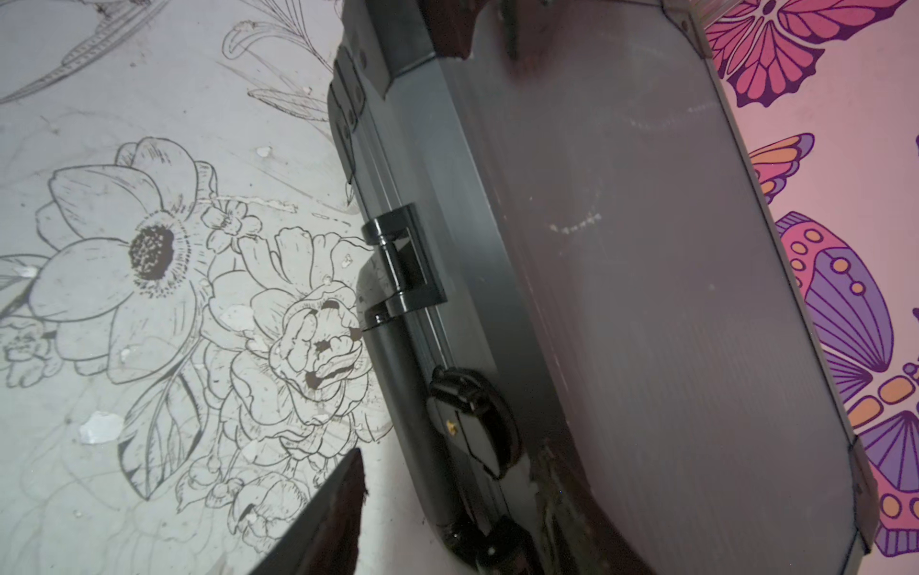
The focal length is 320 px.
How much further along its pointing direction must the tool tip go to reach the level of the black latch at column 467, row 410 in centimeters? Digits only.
1.6

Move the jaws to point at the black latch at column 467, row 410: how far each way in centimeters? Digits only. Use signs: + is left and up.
(-0.5, 0.4)

